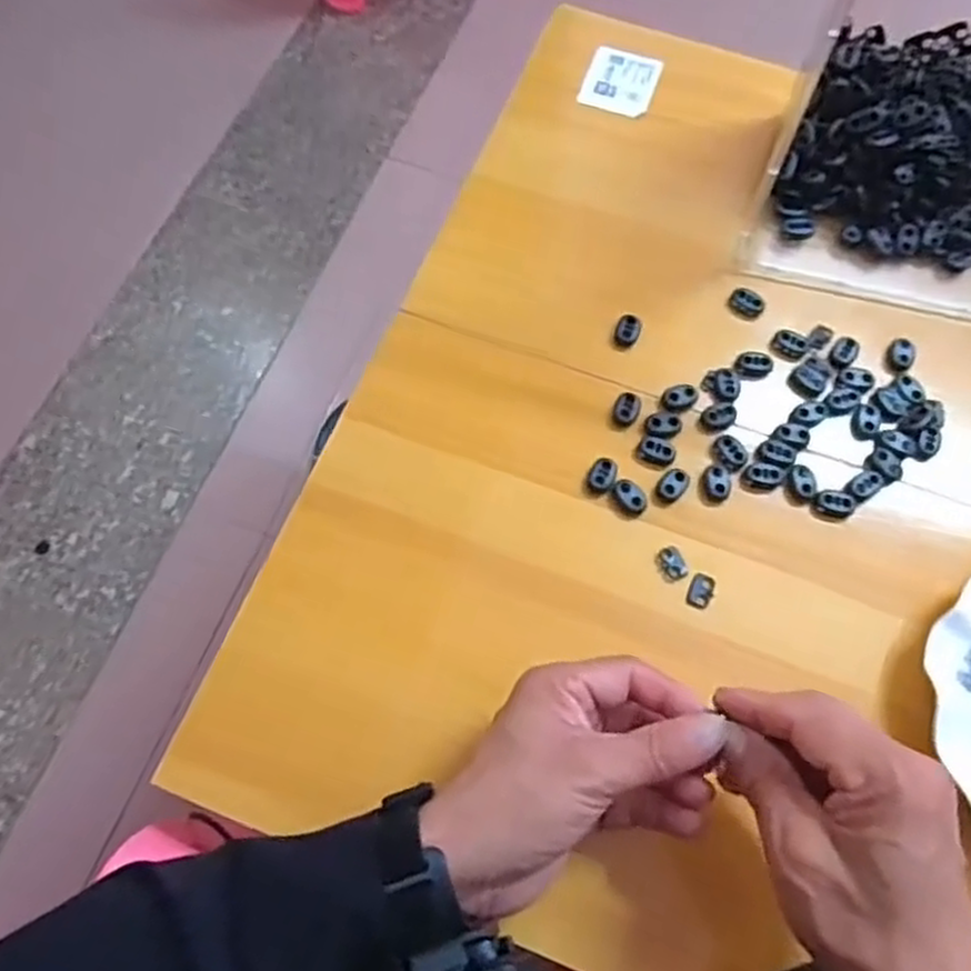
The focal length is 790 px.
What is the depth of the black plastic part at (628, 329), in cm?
49.2
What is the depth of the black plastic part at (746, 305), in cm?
50.0
